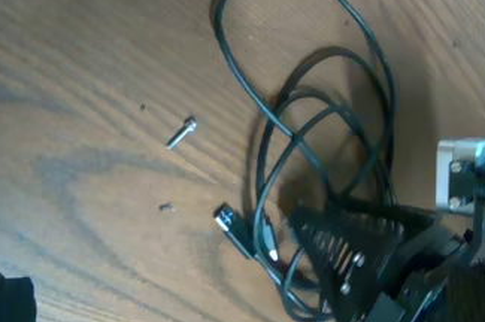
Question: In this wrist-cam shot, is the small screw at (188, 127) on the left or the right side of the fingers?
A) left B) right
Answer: A)

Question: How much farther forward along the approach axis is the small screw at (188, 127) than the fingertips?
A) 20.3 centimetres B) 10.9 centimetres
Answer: A)

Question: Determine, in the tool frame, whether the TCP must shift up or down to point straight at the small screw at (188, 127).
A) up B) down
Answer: B)

